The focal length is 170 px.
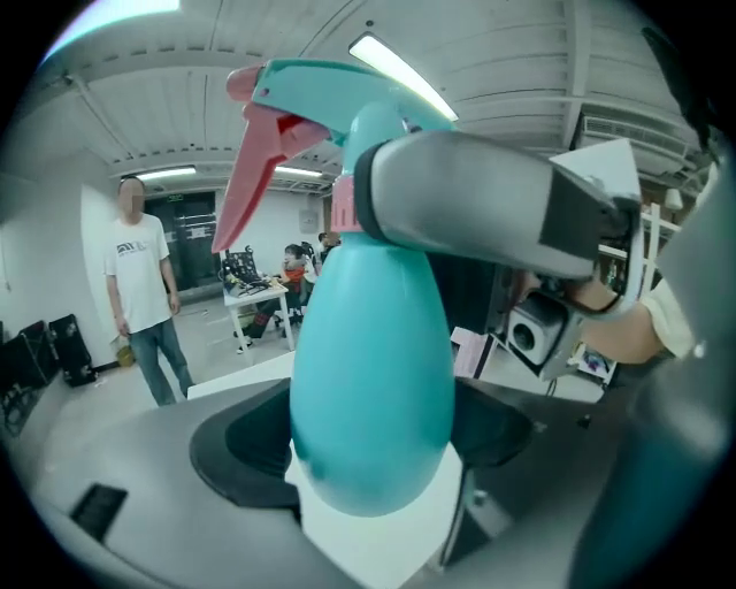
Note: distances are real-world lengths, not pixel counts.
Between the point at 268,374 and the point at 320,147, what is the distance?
12.234 ft

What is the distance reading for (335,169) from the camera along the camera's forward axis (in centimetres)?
357.4

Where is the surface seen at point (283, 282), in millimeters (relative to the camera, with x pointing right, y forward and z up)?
(-1018, 2011, 138)

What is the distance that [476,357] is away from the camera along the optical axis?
3.846 ft

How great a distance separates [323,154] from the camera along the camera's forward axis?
2.958 metres

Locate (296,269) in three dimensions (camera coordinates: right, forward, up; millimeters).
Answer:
(-865, 2042, 295)

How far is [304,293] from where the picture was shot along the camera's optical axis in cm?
220.7

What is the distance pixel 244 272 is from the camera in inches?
59.55

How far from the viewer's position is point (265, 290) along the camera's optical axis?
1681 millimetres

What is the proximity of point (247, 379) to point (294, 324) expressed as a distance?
217.7 cm

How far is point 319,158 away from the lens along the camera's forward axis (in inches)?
122.19

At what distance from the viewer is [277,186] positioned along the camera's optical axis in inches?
160.81
